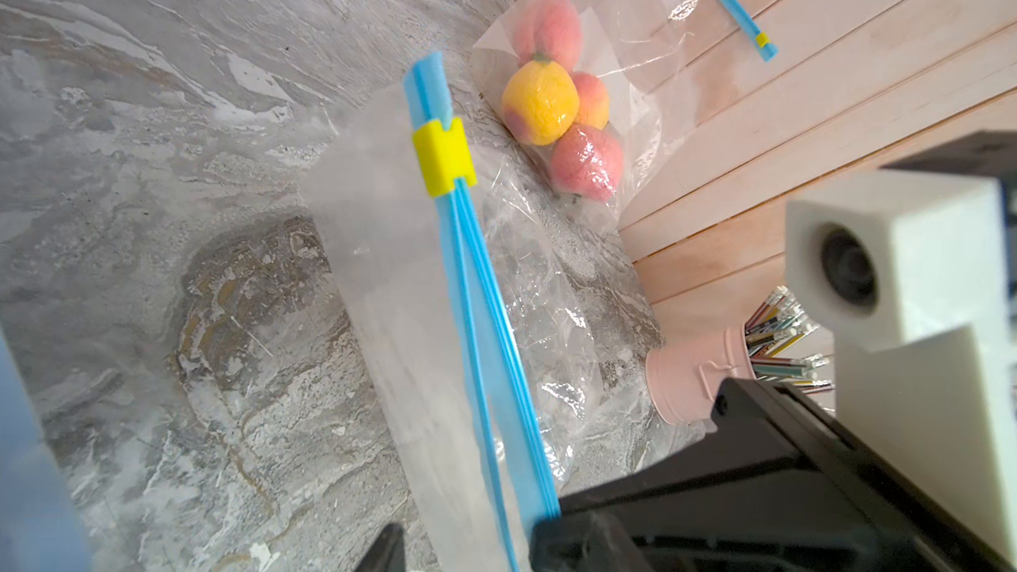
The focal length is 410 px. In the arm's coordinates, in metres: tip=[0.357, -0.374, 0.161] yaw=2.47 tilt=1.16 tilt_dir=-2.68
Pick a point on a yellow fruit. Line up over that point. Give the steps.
Yellow fruit: pixel (540, 100)
Spot straight below the gripper: (281, 542)
Gap right in the picture ≈ 0.128 m
Gap up in the picture ≈ 0.339 m
Picture right, in the arm's axes = (cos(yaw), sin(yaw)) = (cos(2.47), sin(2.47)) = (-0.783, 0.622)
Picture up, in the arm's axes = (-sin(yaw), cos(yaw)) = (-0.622, -0.783)
Move = gap right * picture right + gap up * picture up = 0.128 * (-0.783, 0.622) + 0.339 * (-0.622, -0.783) = (-0.311, -0.186) m
Goal = tip + move = (0.357, -0.374) + (-0.311, -0.186) = (0.046, -0.560) m
Distance to move = sqrt((-0.311)^2 + (-0.186)^2) = 0.362 m
Lined up to begin with (within 0.02 m)? 0.362 >= 0.02, so no
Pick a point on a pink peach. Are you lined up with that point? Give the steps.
Pink peach: pixel (590, 87)
Spot straight below the gripper: (281, 542)
Gap right in the picture ≈ 0.181 m
Gap up in the picture ≈ 0.385 m
Picture right, in the arm's axes = (cos(yaw), sin(yaw)) = (cos(2.47), sin(2.47)) = (-0.783, 0.622)
Picture up, in the arm's axes = (-sin(yaw), cos(yaw)) = (-0.622, -0.783)
Move = gap right * picture right + gap up * picture up = 0.181 * (-0.783, 0.622) + 0.385 * (-0.622, -0.783) = (-0.381, -0.189) m
Goal = tip + move = (0.357, -0.374) + (-0.381, -0.189) = (-0.024, -0.563) m
Distance to move = sqrt((-0.381)^2 + (-0.189)^2) = 0.425 m
Lined up (within 0.02 m)? 0.425 >= 0.02, so no
